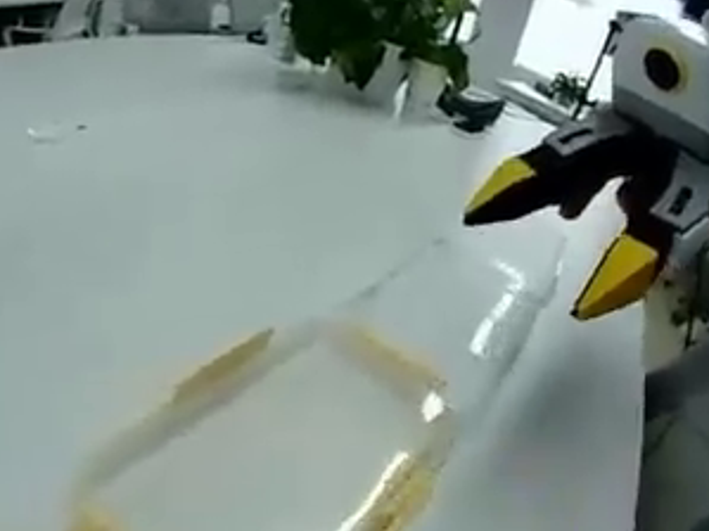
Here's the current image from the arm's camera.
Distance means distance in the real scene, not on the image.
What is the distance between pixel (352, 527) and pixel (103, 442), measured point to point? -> approximately 113 mm
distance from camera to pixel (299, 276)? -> approximately 340 mm
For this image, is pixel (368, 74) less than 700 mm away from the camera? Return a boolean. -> false
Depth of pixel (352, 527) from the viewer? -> approximately 189 mm
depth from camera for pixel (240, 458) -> approximately 201 mm
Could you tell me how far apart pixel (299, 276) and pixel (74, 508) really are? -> approximately 216 mm
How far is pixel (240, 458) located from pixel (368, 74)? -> approximately 798 mm
